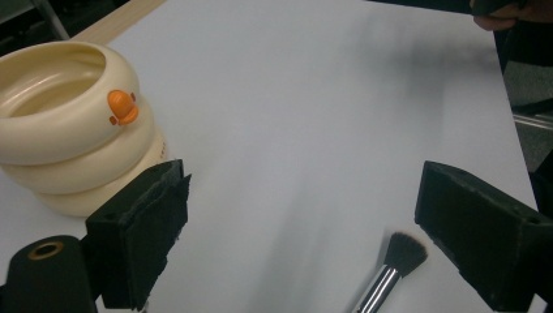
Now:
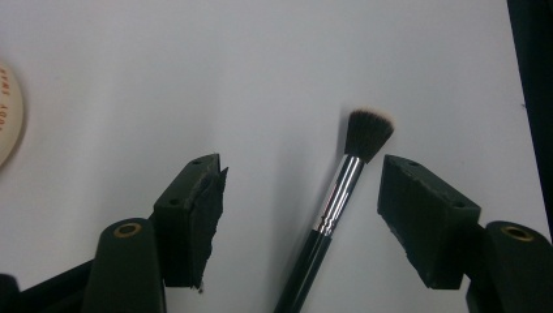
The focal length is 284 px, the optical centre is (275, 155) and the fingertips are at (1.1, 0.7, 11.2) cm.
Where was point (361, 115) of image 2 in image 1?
[401, 236]
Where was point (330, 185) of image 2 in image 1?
[368, 286]
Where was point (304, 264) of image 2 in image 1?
out of view
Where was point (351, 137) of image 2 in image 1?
[391, 252]
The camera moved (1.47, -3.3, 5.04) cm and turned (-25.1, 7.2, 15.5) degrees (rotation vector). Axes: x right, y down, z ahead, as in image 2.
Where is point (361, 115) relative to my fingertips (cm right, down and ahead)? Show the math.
Match in image 1: (401, 236)
Lens distortion: small
Without the rotation = (401, 236) rotated by (25.1, -7.2, -15.5) degrees = (360, 79)
Shift in y = 79 − 115 = -36 px
Pixels from centre = 79 − 155 = -76 px
Depth = (focal length × move down − pixels from centre × move ahead) ÷ shift = (284 × (-3.3) − (-76) × 5.04) ÷ (-36) = (-937.2 − (-383.04)) ÷ (-36) = -554.16 ÷ (-36) = 15.4 cm
Right of the camera = (x − centre x) × depth ÷ focal length = (361 − 275) × 15.4 ÷ 284 = 4.7 cm
Down from the camera = (y − centre y) × depth ÷ focal length = (115 − 155) × 15.4 ÷ 284 = -2.2 cm
From the fingertips = (right, down, depth) − fingertips = (4.7, -2.2, 15.4) − (1.1, 0.7, 11.2) = (3.6, -2.9, 4.2) cm
Between the fingers? no
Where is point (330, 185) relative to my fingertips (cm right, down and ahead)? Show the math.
Match in image 1: (368, 286)
Lens distortion: small
Without the rotation = (368, 286) rotated by (25.1, -7.2, -15.5) degrees = (336, 131)
Shift in y = 131 − 185 = -54 px
Pixels from centre = 131 − 155 = -24 px
Depth = (focal length × move down − pixels from centre × move ahead) ÷ shift = (284 × (-3.3) − (-24) × 5.04) ÷ (-54) = (-937.2 − (-120.96)) ÷ (-54) = -816.24 ÷ (-54) = 15.1 cm
Right of the camera = (x − centre x) × depth ÷ focal length = (330 − 275) × 15.1 ÷ 284 = 2.9 cm
Down from the camera = (y − centre y) × depth ÷ focal length = (185 − 155) × 15.1 ÷ 284 = 1.6 cm
From the fingertips = (right, down, depth) − fingertips = (2.9, 1.6, 15.1) − (1.1, 0.7, 11.2) = (1.8, 0.9, 3.9) cm
Between the fingers? no
